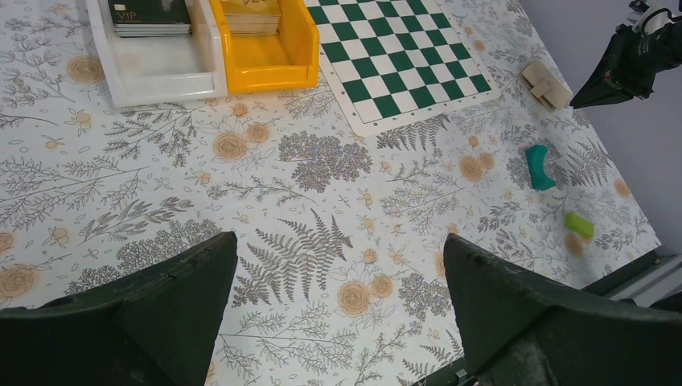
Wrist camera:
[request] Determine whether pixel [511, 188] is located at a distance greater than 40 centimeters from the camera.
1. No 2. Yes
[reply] 2
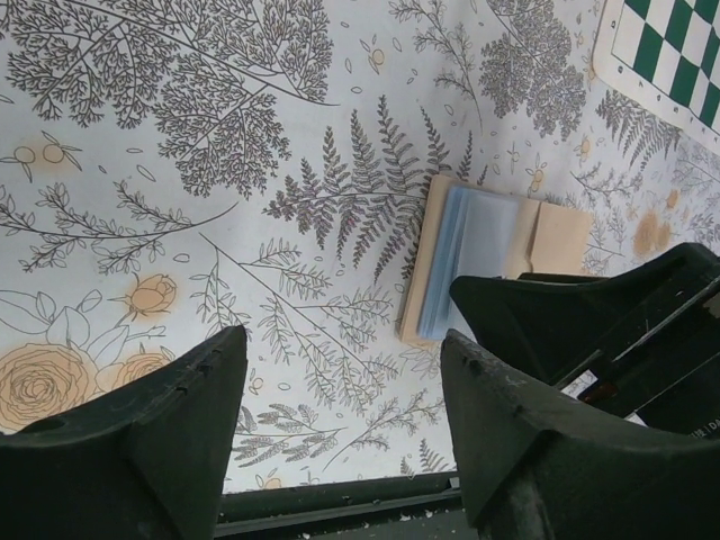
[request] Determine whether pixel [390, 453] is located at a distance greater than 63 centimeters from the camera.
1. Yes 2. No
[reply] 2
